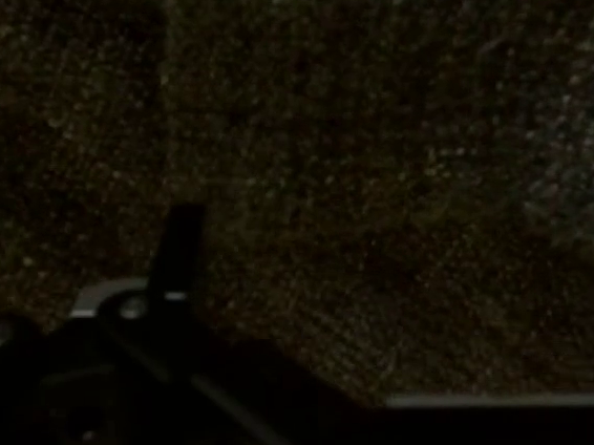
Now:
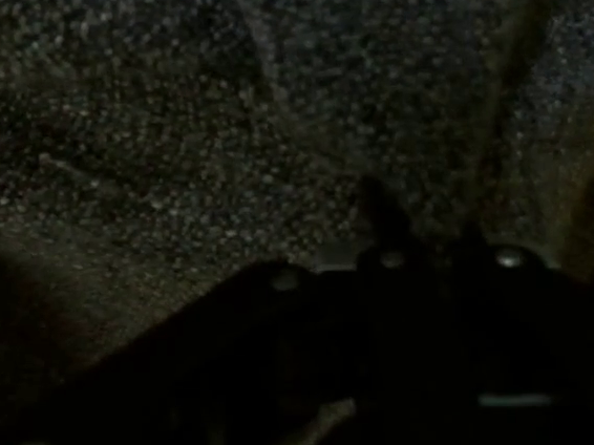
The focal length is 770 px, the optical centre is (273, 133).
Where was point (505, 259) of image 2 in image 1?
on the gripper
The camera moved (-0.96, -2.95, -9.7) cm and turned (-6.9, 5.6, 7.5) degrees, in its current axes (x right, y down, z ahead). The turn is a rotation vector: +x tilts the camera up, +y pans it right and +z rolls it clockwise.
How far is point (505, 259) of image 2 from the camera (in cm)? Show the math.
In image 1: it moves with the camera, so can't triangulate
Depth by eye ~ 12.8 cm
